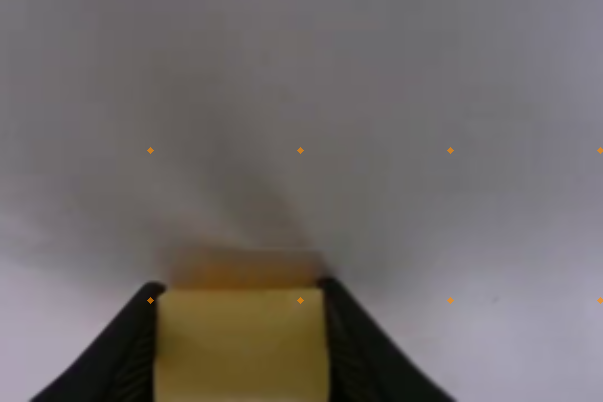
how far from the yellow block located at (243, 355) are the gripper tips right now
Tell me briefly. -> Something like 1.5 cm.
